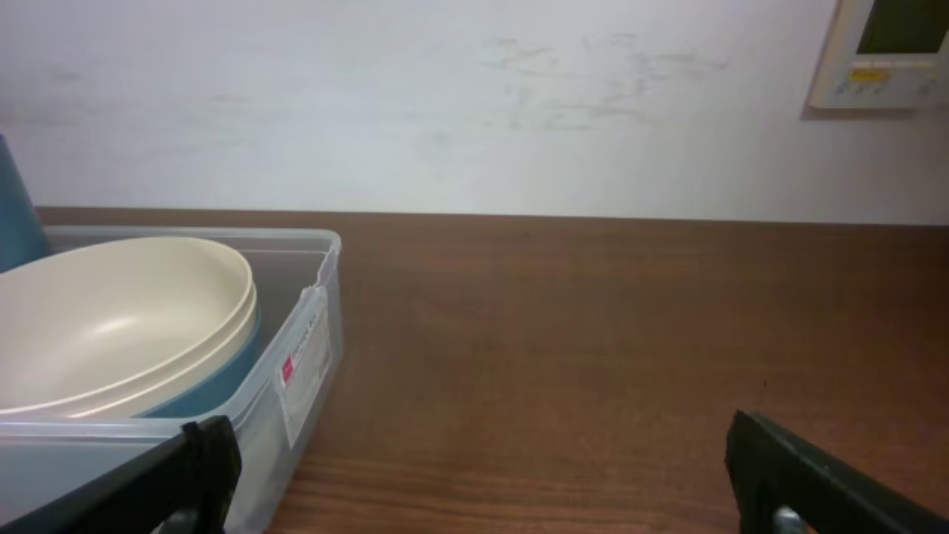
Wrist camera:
How far forward must the end effector still travel before its fingertips draw even with the white label seen at (x=301, y=356)? Round it.
6 in

After a 20 in push forward along its pointing axis, is the end effector still shy of the cream bowl seen at (x=120, y=321)? Answer yes or no.
no

Sideways, where's the cream bowl seen at (x=120, y=321) compared to the fingertips? Round it.
10 in to the left

